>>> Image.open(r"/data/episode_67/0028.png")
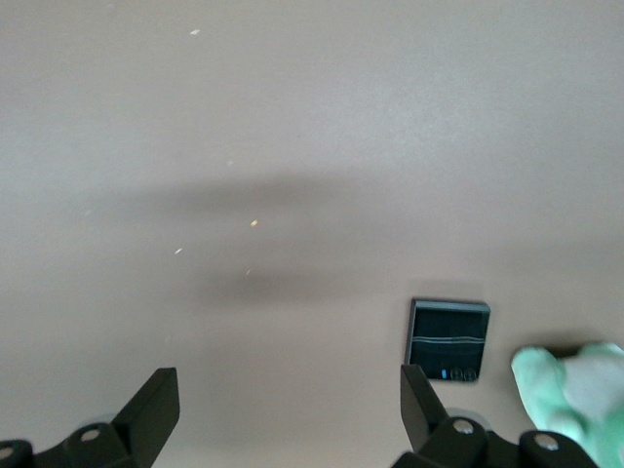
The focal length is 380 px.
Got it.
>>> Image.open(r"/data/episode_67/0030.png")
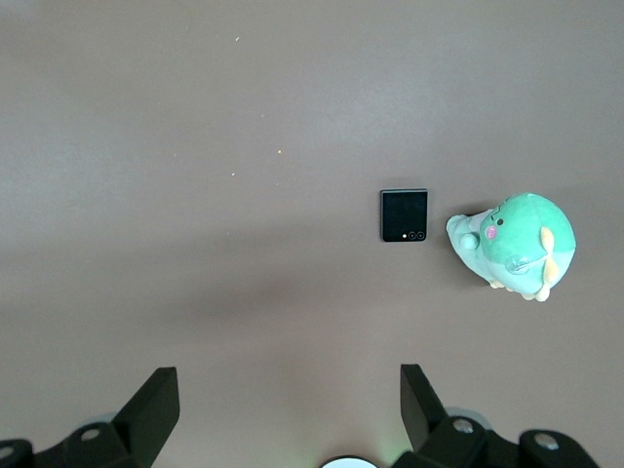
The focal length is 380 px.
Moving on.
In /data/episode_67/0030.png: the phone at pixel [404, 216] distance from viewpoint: 60.1 centimetres
